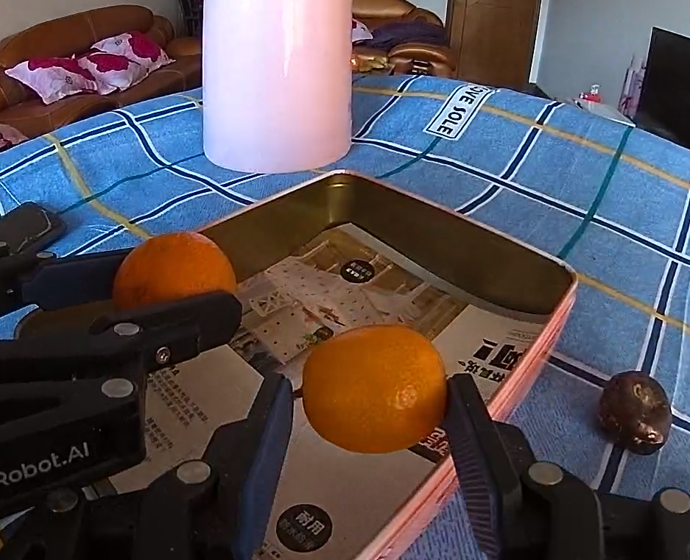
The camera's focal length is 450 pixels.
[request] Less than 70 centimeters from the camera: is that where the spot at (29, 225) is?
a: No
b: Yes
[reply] b
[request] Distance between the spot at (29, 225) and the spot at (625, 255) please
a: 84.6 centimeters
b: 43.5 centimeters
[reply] b
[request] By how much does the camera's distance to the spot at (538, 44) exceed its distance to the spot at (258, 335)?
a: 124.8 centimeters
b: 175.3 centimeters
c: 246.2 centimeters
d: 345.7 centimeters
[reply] d
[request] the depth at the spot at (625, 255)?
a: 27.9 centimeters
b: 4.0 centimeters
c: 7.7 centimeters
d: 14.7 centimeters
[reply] a
